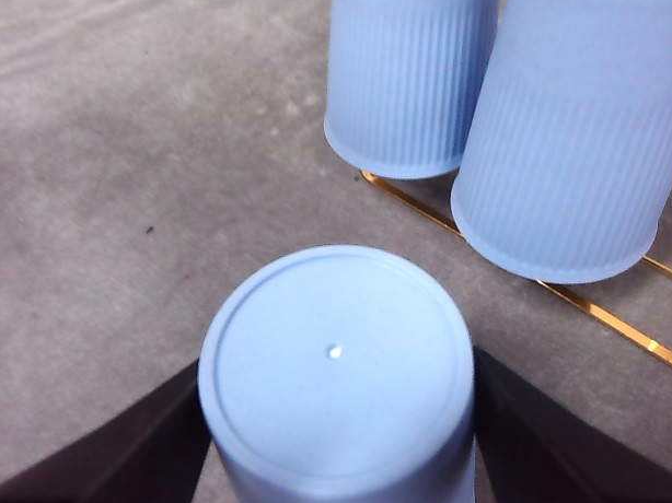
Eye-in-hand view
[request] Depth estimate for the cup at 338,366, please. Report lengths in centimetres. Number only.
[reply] 9.5
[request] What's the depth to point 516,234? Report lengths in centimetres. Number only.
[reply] 18.3
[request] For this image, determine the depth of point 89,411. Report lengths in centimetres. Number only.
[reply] 22.5
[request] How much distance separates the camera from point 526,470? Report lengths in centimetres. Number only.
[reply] 8.8
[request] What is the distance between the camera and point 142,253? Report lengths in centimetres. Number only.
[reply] 27.3
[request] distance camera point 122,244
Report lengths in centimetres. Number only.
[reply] 27.8
